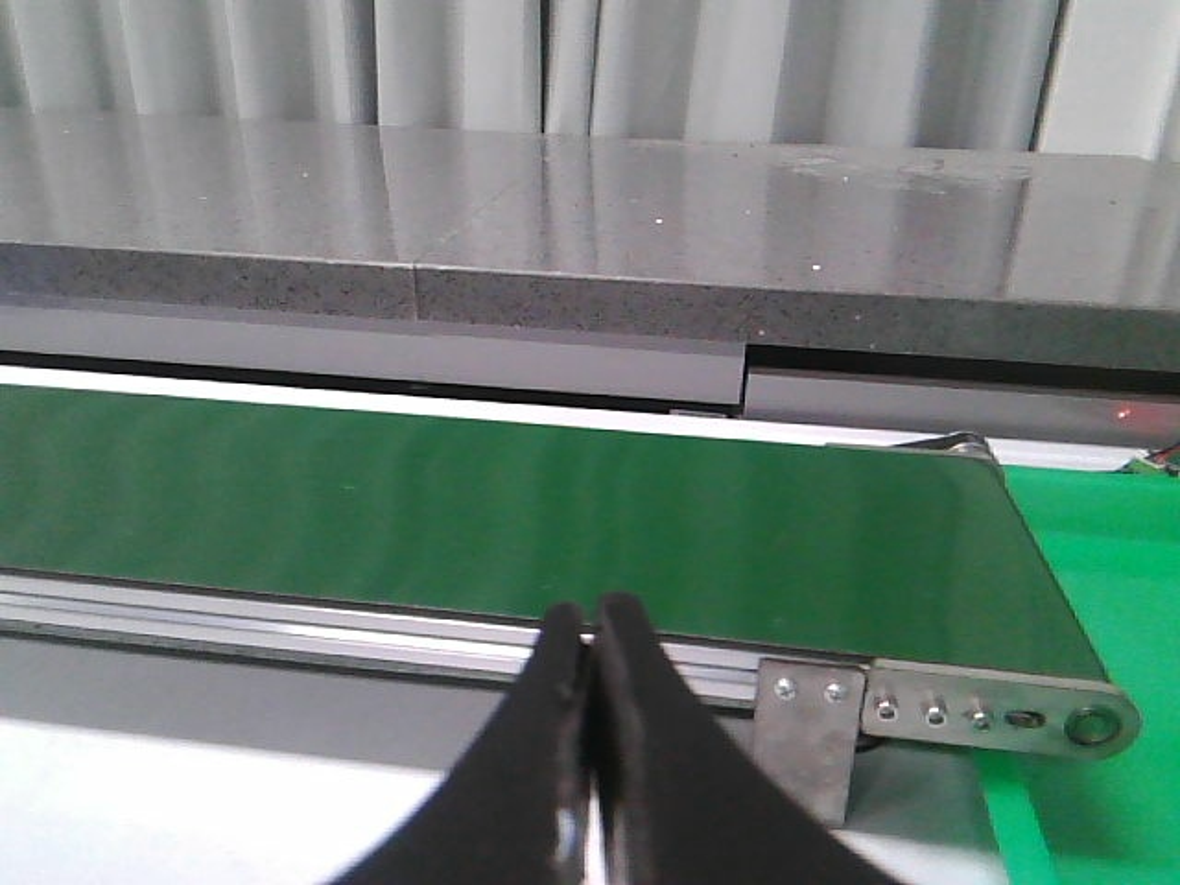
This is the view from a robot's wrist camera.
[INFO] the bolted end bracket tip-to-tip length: 0.082 m
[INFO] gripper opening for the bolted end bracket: 0.026 m
